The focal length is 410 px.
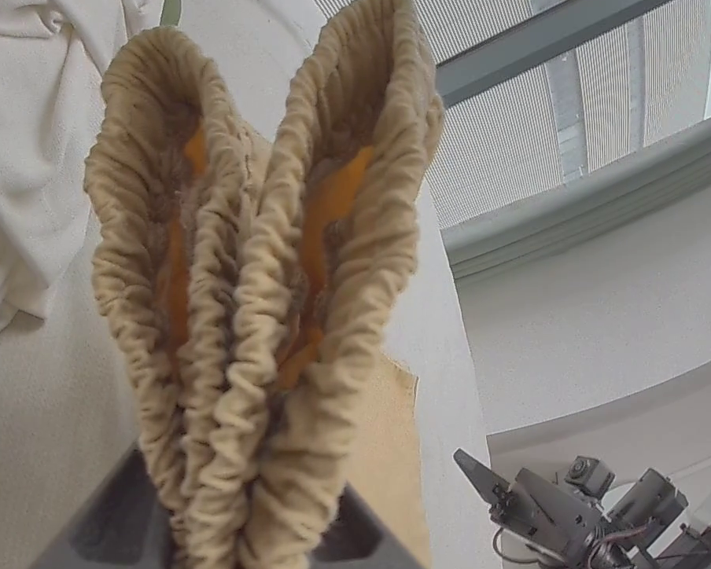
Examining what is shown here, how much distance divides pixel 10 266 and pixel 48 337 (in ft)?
0.127

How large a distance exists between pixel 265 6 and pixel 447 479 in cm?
70.2

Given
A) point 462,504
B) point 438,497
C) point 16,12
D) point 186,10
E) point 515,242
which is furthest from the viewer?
point 515,242

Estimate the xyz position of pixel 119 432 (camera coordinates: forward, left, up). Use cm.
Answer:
(14.5, 9.0, -6.5)

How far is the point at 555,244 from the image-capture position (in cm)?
200.7

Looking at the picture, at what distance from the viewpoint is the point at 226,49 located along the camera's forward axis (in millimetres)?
312

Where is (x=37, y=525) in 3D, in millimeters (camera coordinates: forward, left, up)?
(103, 97, -90)

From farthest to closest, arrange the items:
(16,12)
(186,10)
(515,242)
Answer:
(515,242) > (186,10) > (16,12)

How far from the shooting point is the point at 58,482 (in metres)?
0.115

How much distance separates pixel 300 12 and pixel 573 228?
1.728 metres

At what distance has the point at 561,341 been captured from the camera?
1.949 metres

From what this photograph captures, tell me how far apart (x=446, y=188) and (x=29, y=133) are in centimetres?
175.0

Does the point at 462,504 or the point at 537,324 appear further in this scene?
the point at 537,324

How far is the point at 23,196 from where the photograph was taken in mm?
90

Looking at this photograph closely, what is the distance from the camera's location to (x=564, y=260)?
205.0 cm

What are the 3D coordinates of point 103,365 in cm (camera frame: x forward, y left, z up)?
(14.4, 9.8, -3.7)

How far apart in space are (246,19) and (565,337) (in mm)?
1992

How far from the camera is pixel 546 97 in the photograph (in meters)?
1.416

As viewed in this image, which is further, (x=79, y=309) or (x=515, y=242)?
(x=515, y=242)

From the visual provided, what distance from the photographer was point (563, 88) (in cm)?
139.2

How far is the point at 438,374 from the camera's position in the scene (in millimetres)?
713

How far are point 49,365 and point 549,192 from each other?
1995mm
